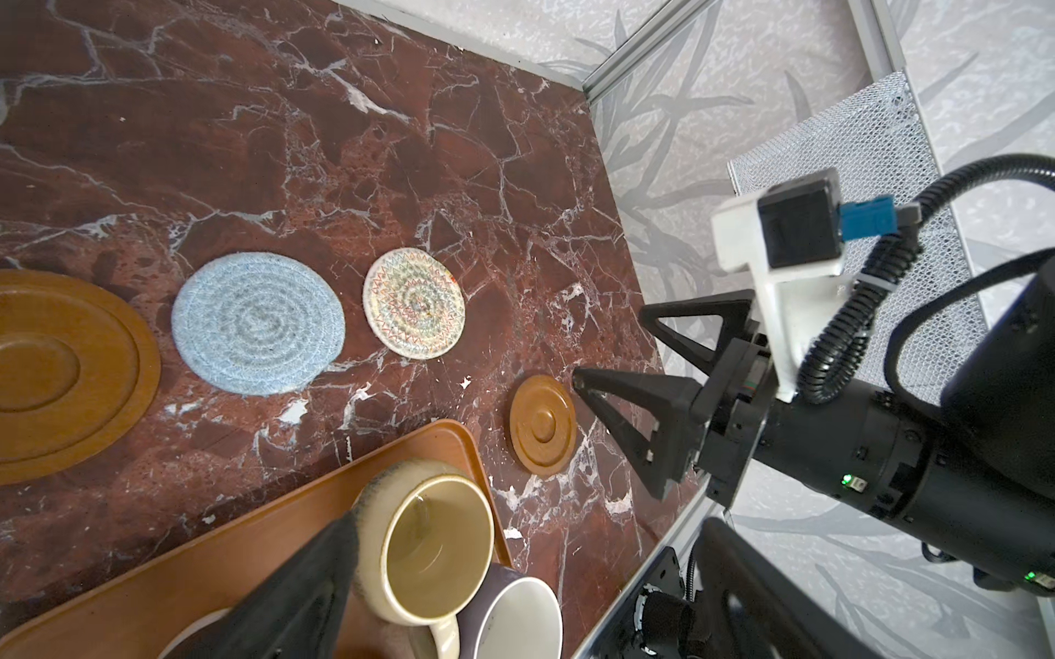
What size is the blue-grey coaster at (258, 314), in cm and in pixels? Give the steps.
True span ≈ 10.3 cm
Edge pixels: (258, 252), (258, 395)
Span in the image = 395 - 252 = 143 px
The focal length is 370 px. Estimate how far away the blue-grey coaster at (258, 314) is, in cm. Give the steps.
Depth = focal length * true span / span in the image = 370 * 10.3 / 143 = 26.7 cm
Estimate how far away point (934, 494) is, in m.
0.15
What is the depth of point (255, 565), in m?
0.26
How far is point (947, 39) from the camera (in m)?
0.43
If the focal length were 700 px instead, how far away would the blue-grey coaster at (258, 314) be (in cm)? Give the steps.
Depth = focal length * true span / span in the image = 700 * 10.3 / 143 = 50.4 cm
